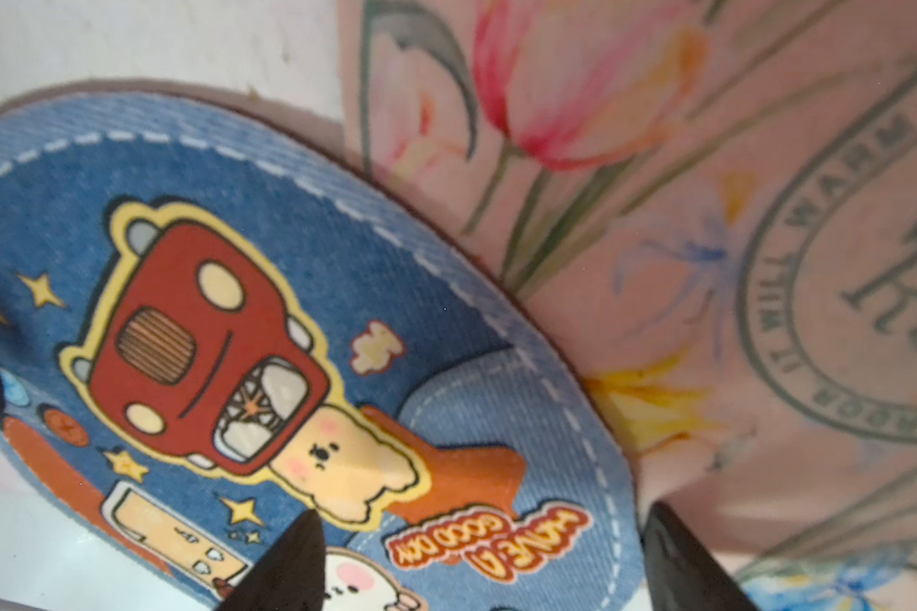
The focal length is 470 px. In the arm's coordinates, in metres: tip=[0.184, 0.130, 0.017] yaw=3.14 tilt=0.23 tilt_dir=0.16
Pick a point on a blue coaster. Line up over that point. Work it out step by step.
Blue coaster: at (275, 356)
Going straight down, the gripper lands at: (507, 489)
Gap right in the picture ~ -0.051 m
Gap up in the picture ~ 0.026 m
Picture right, in the arm's axes = (cos(yaw), sin(yaw)) = (cos(3.14), sin(3.14)) = (-1.000, 0.002)
Picture up, in the arm's axes = (-sin(yaw), cos(yaw)) = (-0.002, -1.000)
Move = gap right * picture right + gap up * picture up = -0.051 * (-1.000, 0.002) + 0.026 * (-0.002, -1.000) = (0.051, -0.026) m
Target = tip + move = (0.184, 0.130) + (0.051, -0.026) = (0.235, 0.104) m
Distance to move = sqrt(0.051**2 + (-0.026)**2) = 0.057 m
Lined up to begin with (within 0.02 m)? 0.057 >= 0.02, so no
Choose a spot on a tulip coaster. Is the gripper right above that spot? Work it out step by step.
Tulip coaster: at (783, 212)
Going straight down, the gripper lands at: (507, 489)
Gap right in the picture ~ 0.038 m
Gap up in the picture ~ 0.065 m
Picture right, in the arm's axes = (cos(yaw), sin(yaw)) = (cos(3.14), sin(3.14)) = (-1.000, 0.002)
Picture up, in the arm's axes = (-sin(yaw), cos(yaw)) = (-0.002, -1.000)
Move = gap right * picture right + gap up * picture up = 0.038 * (-1.000, 0.002) + 0.065 * (-0.002, -1.000) = (-0.038, -0.065) m
Target = tip + move = (0.184, 0.130) + (-0.038, -0.065) = (0.146, 0.065) m
Distance to move = sqrt((-0.038)**2 + (-0.065)**2) = 0.075 m
Lined up (within 0.02 m)? 0.075 >= 0.02, so no
